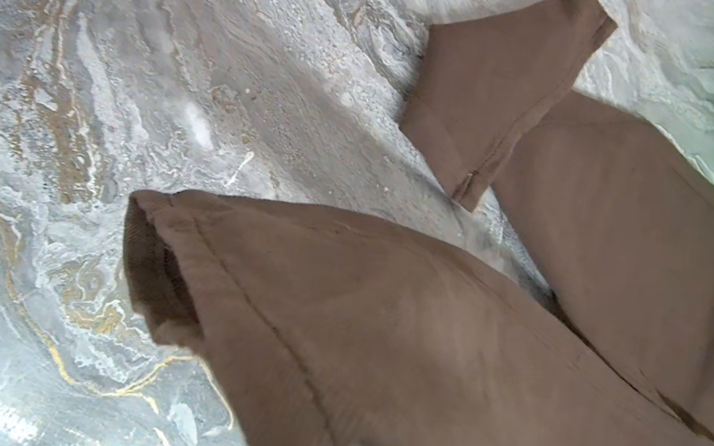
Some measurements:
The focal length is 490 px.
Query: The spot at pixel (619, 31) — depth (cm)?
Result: 49 cm
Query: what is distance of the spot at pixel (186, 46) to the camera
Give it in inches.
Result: 12 in
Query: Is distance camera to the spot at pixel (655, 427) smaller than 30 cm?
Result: No
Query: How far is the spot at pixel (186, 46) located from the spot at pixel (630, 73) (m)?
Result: 0.41 m
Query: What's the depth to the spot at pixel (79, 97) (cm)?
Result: 29 cm
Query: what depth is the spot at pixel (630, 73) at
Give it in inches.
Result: 19 in
